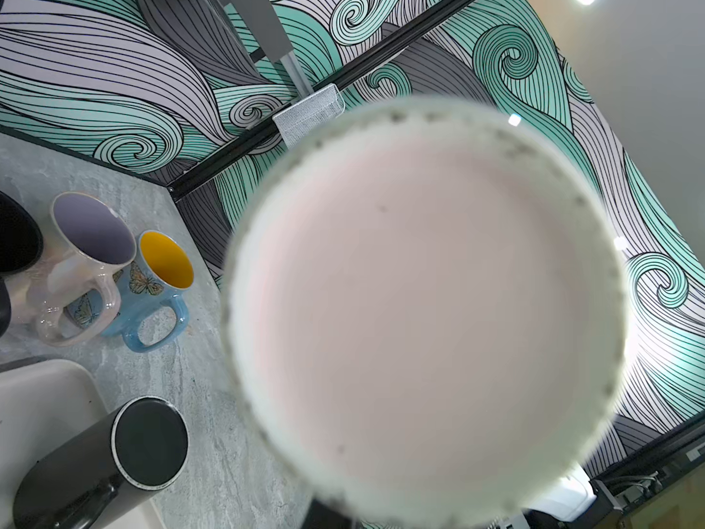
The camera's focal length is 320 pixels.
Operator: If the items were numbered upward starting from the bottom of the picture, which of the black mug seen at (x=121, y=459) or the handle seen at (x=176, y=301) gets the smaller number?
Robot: the black mug
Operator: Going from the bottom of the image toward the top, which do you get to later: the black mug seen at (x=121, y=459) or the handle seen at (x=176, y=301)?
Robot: the handle
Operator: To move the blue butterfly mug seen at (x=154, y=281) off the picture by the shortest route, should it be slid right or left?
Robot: left
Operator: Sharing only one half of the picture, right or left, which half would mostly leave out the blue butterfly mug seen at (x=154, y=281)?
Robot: right
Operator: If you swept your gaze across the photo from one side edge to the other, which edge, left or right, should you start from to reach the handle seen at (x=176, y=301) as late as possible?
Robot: right
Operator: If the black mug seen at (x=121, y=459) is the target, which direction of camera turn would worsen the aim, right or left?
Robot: right
